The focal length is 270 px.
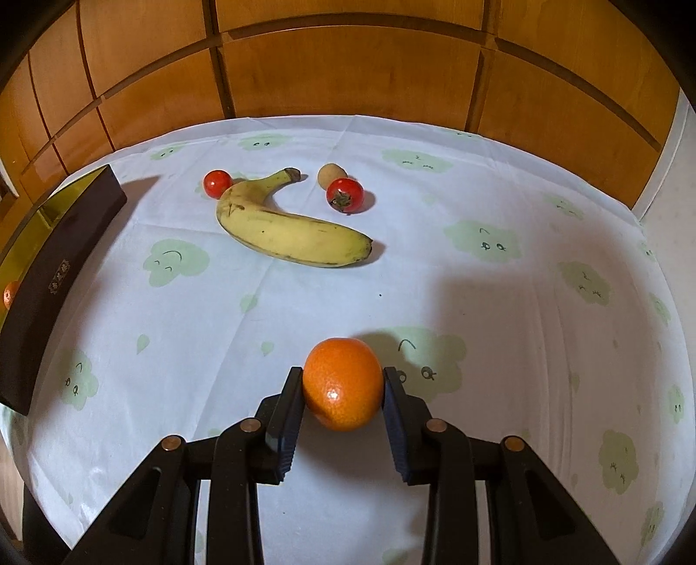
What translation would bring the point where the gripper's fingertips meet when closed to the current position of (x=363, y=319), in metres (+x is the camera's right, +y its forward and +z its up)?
(0.010, 0.018, 0.028)

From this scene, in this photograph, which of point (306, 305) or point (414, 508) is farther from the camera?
point (306, 305)

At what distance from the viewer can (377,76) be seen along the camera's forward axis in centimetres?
26.3

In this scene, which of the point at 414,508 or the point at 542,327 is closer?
the point at 414,508

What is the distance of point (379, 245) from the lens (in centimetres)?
17.5

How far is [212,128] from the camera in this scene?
31.6 cm

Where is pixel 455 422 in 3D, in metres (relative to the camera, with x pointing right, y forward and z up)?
(0.056, 0.115, -0.059)

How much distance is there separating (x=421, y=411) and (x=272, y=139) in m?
0.321

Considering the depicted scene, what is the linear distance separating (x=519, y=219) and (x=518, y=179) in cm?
9.0

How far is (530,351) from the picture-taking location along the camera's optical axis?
132 millimetres

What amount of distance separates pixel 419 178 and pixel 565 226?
16.5 cm

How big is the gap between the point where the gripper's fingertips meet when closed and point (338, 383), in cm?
2.8

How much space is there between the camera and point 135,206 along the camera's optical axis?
0.217 m

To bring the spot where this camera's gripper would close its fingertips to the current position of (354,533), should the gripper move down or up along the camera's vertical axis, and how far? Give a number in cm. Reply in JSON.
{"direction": "down", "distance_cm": 6.6}

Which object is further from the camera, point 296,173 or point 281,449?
point 296,173

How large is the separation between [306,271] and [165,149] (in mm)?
357

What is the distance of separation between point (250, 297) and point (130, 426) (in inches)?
4.39

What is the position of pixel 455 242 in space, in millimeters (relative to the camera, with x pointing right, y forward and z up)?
(81, 177, 44)

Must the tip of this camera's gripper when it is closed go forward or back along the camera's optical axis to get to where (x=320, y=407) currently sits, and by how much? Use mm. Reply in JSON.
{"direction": "back", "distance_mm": 27}

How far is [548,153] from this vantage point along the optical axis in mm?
269

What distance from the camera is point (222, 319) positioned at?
5.78 inches

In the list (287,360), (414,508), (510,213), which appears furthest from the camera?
(510,213)

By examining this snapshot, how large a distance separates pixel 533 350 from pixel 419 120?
0.339 meters

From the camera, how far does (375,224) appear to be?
187 mm

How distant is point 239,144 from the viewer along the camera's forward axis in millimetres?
271

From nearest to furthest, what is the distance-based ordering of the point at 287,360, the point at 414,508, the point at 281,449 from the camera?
the point at 281,449
the point at 414,508
the point at 287,360

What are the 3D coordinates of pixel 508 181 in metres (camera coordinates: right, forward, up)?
(0.182, 0.230, 0.134)
